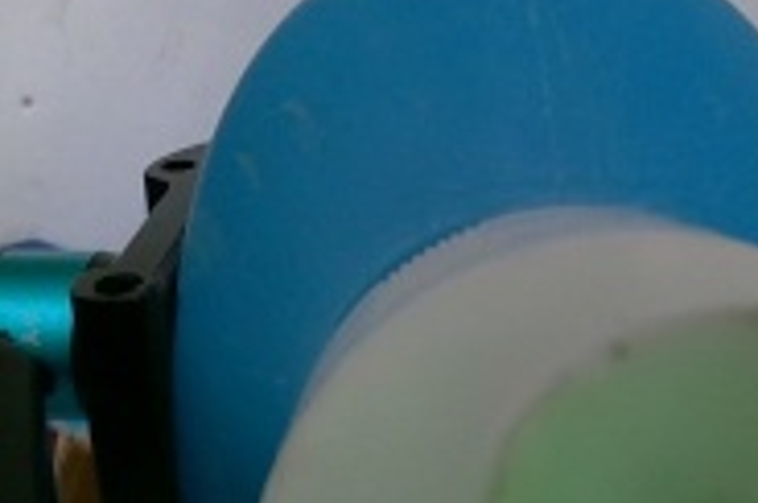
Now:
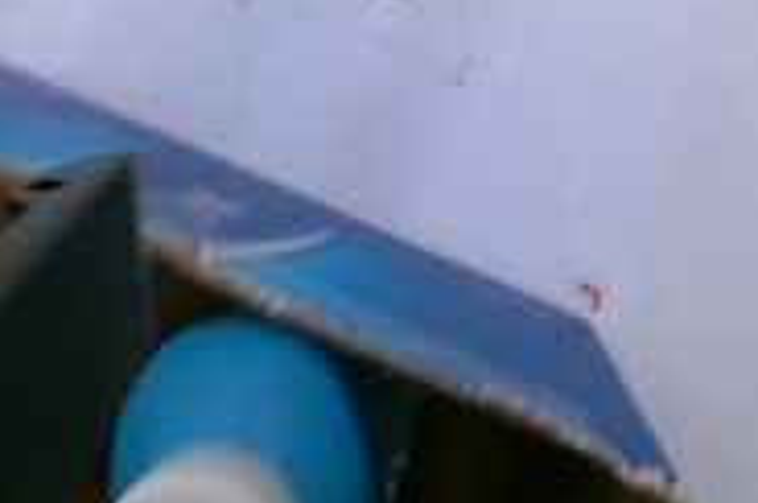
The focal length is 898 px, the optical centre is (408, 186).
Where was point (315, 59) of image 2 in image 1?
hidden
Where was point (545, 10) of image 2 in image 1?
hidden
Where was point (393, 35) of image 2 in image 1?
hidden
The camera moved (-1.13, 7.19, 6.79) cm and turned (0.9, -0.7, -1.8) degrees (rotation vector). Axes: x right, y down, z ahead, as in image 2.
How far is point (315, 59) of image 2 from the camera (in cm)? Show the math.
Match in image 1: hidden, so can't triangulate
Depth by eye ≈ 33.8 cm
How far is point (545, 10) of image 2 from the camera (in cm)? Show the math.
Match in image 1: hidden, so can't triangulate
Depth by eye ≈ 33.2 cm
